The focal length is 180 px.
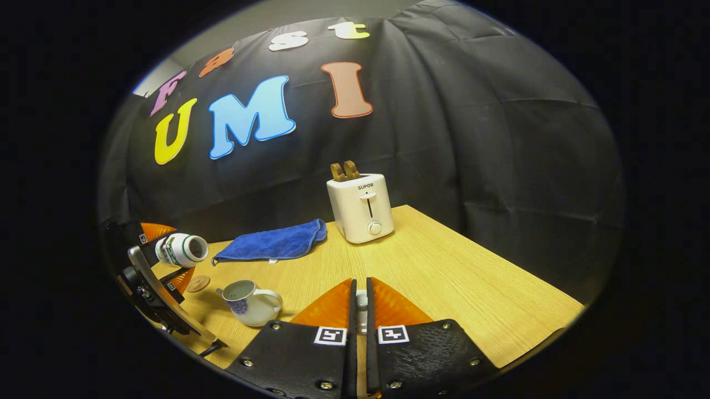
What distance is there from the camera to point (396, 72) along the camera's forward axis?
0.57 meters

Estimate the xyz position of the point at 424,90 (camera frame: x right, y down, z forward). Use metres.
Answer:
(0.273, -0.518, 0.534)

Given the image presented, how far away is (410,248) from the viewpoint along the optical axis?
1.118 feet

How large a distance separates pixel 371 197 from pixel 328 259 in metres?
0.18

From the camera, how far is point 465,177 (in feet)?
1.66

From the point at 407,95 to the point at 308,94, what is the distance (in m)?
0.40

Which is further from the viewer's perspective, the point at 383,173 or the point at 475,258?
the point at 383,173

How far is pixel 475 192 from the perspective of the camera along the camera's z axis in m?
0.48

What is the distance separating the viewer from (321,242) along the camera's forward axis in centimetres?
49.0

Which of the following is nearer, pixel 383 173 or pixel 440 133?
pixel 440 133

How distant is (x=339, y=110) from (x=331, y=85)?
0.14 m

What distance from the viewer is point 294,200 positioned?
24.71 inches

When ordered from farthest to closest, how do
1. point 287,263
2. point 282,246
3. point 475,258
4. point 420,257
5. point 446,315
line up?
point 282,246
point 287,263
point 420,257
point 475,258
point 446,315

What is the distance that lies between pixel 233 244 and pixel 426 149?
0.80 metres

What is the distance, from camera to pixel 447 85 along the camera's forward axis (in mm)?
448

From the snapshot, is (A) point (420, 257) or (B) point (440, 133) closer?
(A) point (420, 257)

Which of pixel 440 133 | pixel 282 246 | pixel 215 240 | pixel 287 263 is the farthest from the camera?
pixel 215 240

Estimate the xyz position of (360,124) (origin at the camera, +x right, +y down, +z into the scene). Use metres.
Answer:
(0.020, -0.349, 0.624)

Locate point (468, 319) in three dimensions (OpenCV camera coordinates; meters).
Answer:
(0.126, 0.145, 0.127)

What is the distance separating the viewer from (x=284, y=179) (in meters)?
0.60

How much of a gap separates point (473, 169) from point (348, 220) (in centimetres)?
43.6

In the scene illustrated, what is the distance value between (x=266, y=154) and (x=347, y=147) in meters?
0.30

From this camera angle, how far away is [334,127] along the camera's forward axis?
60.3cm
